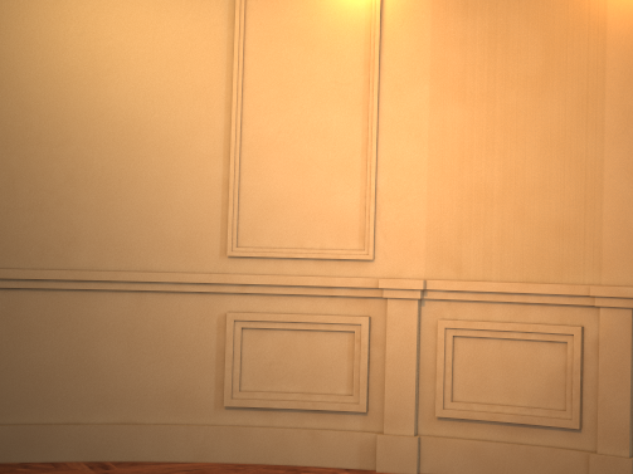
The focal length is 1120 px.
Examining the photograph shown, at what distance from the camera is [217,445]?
5349 millimetres

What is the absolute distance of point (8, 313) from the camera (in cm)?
535

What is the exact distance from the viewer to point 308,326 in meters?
5.30

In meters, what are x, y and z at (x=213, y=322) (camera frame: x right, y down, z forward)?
(-0.48, 0.40, 5.40)

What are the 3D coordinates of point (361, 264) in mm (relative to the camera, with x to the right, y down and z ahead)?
(215, 130, 5264)

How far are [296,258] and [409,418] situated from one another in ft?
3.03

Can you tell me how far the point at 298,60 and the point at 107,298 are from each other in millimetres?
1442

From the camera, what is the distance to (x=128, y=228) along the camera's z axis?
542 centimetres

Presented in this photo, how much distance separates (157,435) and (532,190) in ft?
6.87

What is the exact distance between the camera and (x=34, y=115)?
5.38 m

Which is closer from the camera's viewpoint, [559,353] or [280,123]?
[559,353]

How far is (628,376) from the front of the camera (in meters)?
4.60

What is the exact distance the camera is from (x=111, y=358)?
5402 mm

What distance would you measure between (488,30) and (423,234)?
0.99 m

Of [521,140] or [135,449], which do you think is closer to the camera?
[521,140]

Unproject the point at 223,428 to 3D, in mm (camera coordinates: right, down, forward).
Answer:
(-431, 897, 5346)

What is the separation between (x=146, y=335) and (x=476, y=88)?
6.36ft

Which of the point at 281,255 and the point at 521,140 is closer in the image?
the point at 521,140

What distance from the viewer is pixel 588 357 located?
4.77 meters

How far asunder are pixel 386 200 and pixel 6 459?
2.10 m

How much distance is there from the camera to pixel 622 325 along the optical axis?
4.62 meters
